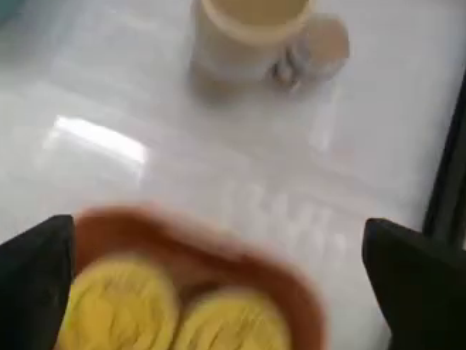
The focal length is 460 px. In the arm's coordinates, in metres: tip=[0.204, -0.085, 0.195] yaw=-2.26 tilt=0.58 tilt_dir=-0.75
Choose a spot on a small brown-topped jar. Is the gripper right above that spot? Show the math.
Small brown-topped jar: pixel (326, 43)
Where the gripper would land: (188, 248)
Gap right in the picture: about 0.084 m
Gap up in the picture: about 0.123 m
Picture right, in the arm's axes = (cos(yaw), sin(yaw)) = (cos(-2.26), sin(-2.26)) = (-0.636, -0.772)
Picture up, in the arm's axes = (-sin(yaw), cos(yaw)) = (0.772, -0.636)
Move = gap right * picture right + gap up * picture up = 0.084 * (-0.636, -0.772) + 0.123 * (0.772, -0.636) = (0.042, -0.143) m
Goal = tip + move = (0.204, -0.085) + (0.042, -0.143) = (0.246, -0.228) m
Distance to move = sqrt(0.042^2 + (-0.143)^2) = 0.149 m
Lined up (within 0.02 m)? 0.149 >= 0.02, so no
